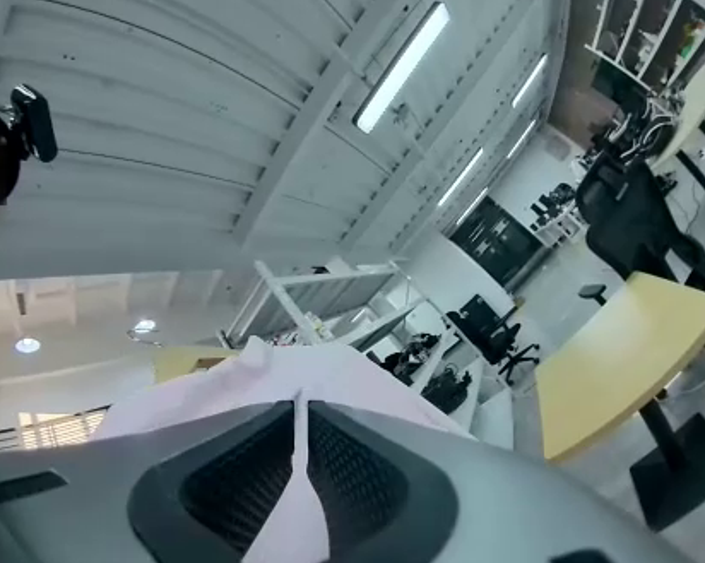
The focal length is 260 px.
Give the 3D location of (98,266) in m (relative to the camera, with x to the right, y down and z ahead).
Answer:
(-1.613, -0.082, 1.177)

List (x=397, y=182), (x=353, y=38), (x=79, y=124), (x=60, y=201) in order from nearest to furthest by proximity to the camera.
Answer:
(x=79, y=124) → (x=60, y=201) → (x=353, y=38) → (x=397, y=182)

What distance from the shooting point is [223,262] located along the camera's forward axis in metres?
1.930

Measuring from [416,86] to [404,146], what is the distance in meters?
0.773

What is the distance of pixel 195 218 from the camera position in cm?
175.7

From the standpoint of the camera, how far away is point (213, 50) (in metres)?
0.994

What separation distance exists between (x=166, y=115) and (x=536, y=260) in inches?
264.06

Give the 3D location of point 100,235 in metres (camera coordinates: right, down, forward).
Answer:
(-1.646, -0.297, 1.199)

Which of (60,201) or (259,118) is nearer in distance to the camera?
(60,201)

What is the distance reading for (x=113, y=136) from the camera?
3.026ft

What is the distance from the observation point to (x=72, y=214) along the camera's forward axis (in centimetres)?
98.8

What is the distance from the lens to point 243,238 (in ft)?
6.783

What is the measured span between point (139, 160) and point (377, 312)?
272.4 cm

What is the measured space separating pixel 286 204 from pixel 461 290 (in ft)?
12.838

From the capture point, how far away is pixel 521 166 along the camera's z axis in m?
5.339

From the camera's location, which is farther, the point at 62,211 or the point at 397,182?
the point at 397,182

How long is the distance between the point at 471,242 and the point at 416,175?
9.972 feet

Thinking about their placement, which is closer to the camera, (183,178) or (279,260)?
(183,178)

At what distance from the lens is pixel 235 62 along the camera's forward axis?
1134mm

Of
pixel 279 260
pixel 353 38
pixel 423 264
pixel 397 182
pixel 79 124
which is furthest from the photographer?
pixel 423 264

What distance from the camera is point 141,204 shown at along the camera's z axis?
1.331m

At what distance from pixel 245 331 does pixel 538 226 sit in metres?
6.326

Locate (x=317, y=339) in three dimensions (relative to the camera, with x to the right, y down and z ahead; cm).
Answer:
(-15.6, 26.9, 117.4)
